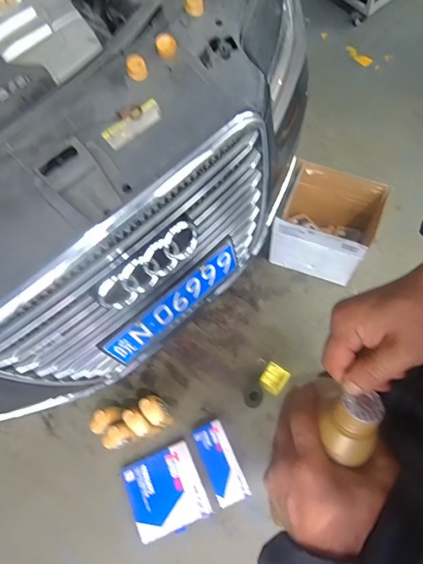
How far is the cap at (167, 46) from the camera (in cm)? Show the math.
Endpoints: (166, 32), (166, 59)
Real span ≈ 5.8 cm
Span in pixels = 59 − 32 = 27 px
Focal length ≈ 370 px
Distance = focal length × real span ÷ span in pixels = 370 × 5.8 ÷ 27 = 79.5 cm
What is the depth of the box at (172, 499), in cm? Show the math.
Endpoints: (148, 455), (178, 531)
Real span ≈ 29.8 cm
Span in pixels = √((178 − 148)² + (531 − 455)²) = 82 px
Distance = focal length × real span ÷ span in pixels = 370 × 29.8 ÷ 82 = 134.5 cm
